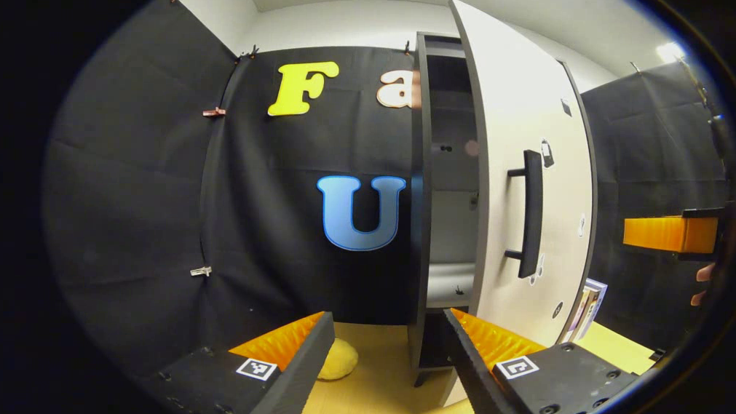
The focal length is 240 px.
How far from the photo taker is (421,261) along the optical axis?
0.36m

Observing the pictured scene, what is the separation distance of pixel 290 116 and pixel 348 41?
0.51 meters

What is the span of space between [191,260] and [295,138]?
64.6cm

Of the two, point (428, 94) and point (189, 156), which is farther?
point (189, 156)

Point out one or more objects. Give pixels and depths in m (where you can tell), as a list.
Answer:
- grey shelf (449, 287): 0.443 m
- tall cabinet (421, 193)
- wooden table (373, 404)

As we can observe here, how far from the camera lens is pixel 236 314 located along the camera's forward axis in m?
0.79

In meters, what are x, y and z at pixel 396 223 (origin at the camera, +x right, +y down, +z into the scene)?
(0.096, 0.062, 0.785)

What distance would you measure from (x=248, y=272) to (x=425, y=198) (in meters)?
0.79

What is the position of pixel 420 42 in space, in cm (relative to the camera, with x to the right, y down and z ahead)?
(9.8, -37.8, 35.0)

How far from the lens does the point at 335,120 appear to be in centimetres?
79.9

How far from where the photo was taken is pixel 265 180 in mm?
800

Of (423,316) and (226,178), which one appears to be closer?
(423,316)

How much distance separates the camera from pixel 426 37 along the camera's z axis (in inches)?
14.01

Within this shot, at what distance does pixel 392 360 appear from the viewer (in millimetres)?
547

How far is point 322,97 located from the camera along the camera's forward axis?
800 mm

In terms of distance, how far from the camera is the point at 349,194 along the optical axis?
79.2 cm

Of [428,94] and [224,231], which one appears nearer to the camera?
[428,94]
